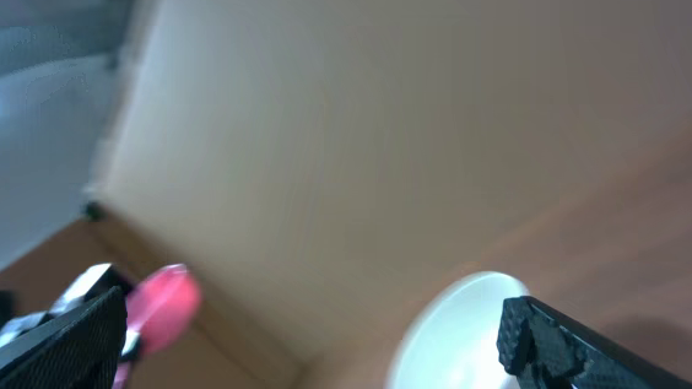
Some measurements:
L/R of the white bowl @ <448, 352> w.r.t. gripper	Right.
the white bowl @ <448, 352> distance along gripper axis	22.9 cm.
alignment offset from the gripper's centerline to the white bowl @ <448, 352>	Right 13.5 cm; down 28.2 cm.
